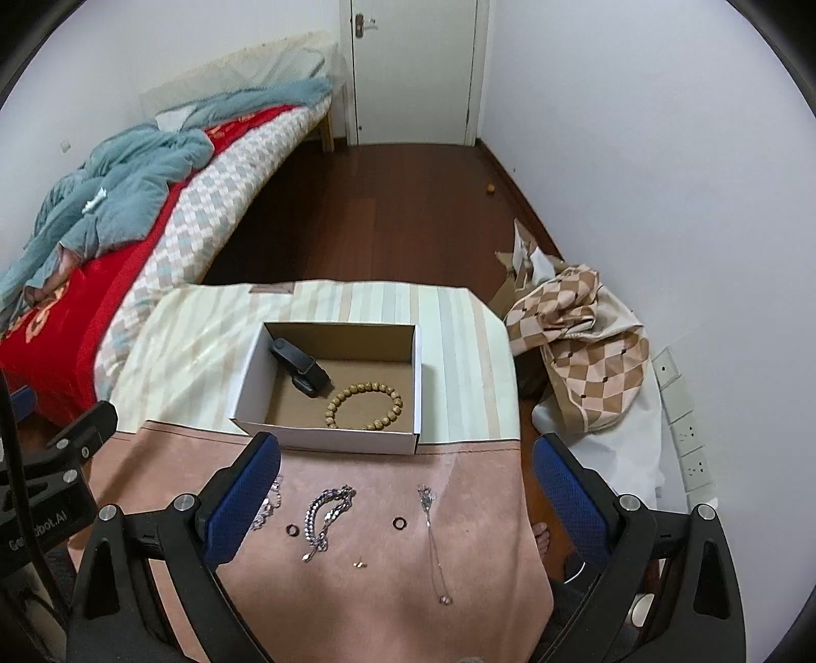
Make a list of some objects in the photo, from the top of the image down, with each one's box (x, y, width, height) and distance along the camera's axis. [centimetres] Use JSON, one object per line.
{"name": "brown checkered cloth", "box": [505, 265, 144, 167], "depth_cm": 65.3}
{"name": "white cardboard box", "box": [231, 322, 191, 133], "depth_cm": 33.4}
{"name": "black watch", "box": [270, 338, 60, 59], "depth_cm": 32.3}
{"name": "wooden bead bracelet", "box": [325, 382, 78, 49], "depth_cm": 33.3}
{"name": "silver necklace", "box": [250, 475, 33, 55], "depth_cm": 28.0}
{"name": "silver necklace", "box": [418, 485, 35, 121], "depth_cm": 29.1}
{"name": "silver necklace", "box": [302, 485, 54, 78], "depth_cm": 25.8}

